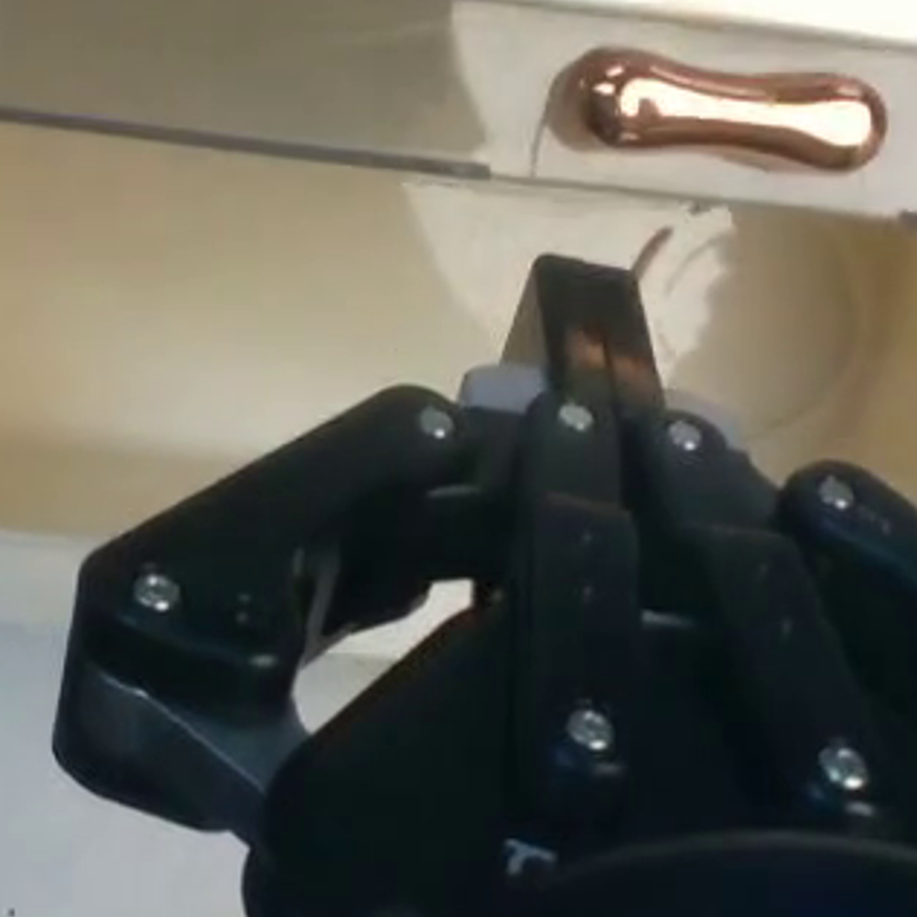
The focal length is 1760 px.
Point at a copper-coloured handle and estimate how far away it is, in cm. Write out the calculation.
Location: (625, 97)
Opposite edges: (561, 93), (884, 126)
Size in the image = √((884 - 561)² + (126 - 93)²) = 325 px
True size ≈ 4.7 cm
Distance = focal length × true size / size in the image = 1760 × 4.7 / 325 = 25.5 cm
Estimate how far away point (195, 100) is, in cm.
25.0
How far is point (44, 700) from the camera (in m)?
0.54
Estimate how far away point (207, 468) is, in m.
0.51
